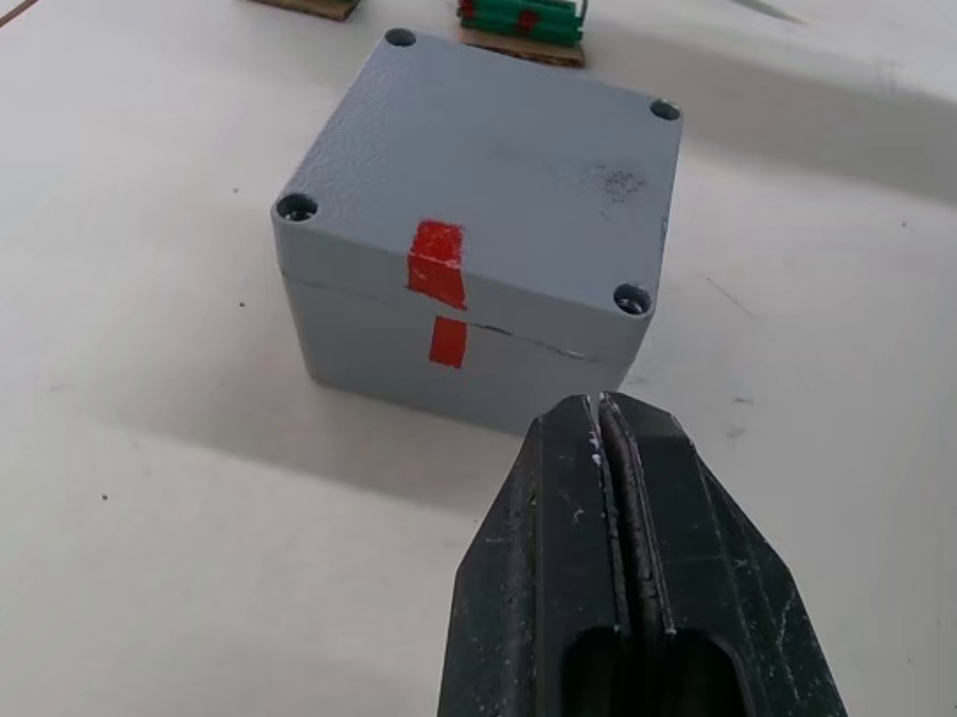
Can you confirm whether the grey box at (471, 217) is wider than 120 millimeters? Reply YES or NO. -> NO
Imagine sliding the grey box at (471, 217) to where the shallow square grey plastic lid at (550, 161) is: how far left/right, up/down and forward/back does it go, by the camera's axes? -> 16 millimeters right, then 15 millimeters up, then 14 millimeters forward
